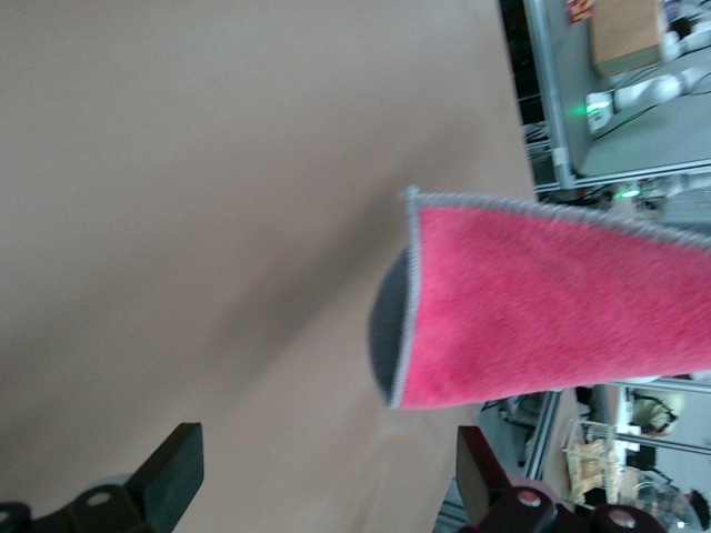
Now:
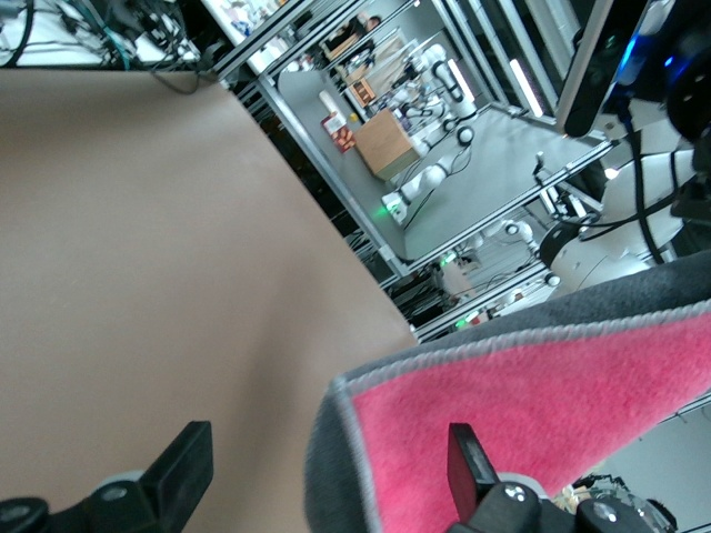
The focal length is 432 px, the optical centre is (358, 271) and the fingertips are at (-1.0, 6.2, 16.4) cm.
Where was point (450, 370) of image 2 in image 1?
[511, 222]
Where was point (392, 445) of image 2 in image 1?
[444, 278]
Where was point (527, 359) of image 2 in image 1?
[589, 243]
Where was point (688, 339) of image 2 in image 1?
out of view
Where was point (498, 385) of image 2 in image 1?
[554, 261]
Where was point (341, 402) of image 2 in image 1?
[408, 209]
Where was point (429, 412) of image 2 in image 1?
[484, 261]
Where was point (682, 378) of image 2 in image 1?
out of view
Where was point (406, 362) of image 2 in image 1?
[472, 197]
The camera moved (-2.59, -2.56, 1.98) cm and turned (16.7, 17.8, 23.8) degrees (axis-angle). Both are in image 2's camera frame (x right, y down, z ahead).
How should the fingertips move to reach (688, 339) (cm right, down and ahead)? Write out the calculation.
Same point in image 1: out of view, so can't triangulate
Depth by eye ≈ 19.0 cm
Right of the camera ≈ 14.7 cm
Down from the camera ≈ 3.0 cm
From the fingertips = (right, down, depth) - fingertips = (14.7, 3.0, 19.0) - (-1.0, 6.2, 16.4) = (15.7, -3.2, 2.6) cm
Between the fingers? no
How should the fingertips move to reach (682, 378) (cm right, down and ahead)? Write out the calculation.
Same point in image 1: out of view, so can't triangulate
Depth by eye ≈ 19.1 cm
Right of the camera ≈ 14.5 cm
Down from the camera ≈ 4.8 cm
From the fingertips = (right, down, depth) - fingertips = (14.5, 4.8, 19.1) - (-1.0, 6.2, 16.4) = (15.5, -1.4, 2.7) cm
Between the fingers? no
